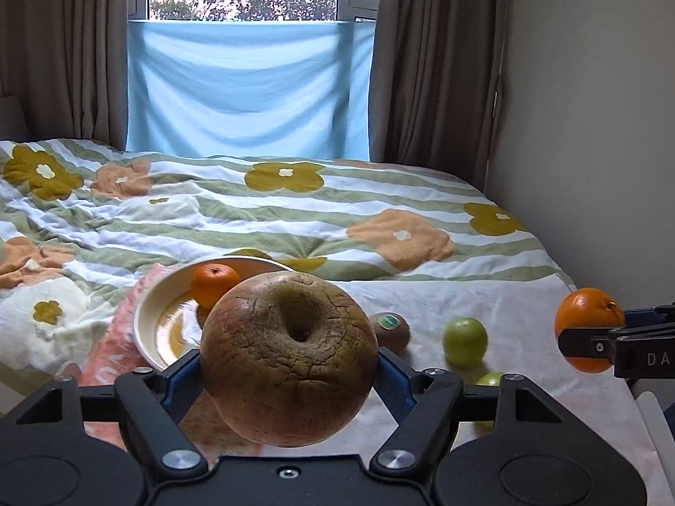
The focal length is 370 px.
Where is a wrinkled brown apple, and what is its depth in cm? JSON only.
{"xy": [289, 352], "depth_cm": 11.4}
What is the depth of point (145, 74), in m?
1.38
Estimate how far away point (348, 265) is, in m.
0.80
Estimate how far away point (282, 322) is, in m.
0.12
